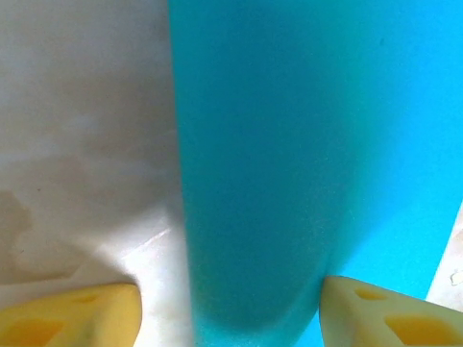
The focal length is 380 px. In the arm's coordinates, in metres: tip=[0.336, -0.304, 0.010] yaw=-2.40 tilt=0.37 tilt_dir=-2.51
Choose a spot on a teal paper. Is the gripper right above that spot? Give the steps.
Teal paper: pixel (345, 51)
Spot straight below the gripper: (224, 291)
Offset right in the image: about 0.025 m
Offset up in the image: about 0.057 m
Image right, in the arm's axes = (cos(yaw), sin(yaw)) = (cos(-2.40), sin(-2.40)) = (-0.737, -0.675)
Image up, in the arm's axes = (-sin(yaw), cos(yaw)) = (0.675, -0.737)
Move = offset right * image right + offset up * image up = 0.025 * (-0.737, -0.675) + 0.057 * (0.675, -0.737) = (0.020, -0.059) m
New position = tip + move = (0.336, -0.304) + (0.020, -0.059) = (0.356, -0.363) m
Distance to move = sqrt(0.020^2 + (-0.059)^2) = 0.062 m
Lined up (within 0.02 m)? 0.062 >= 0.02, so no
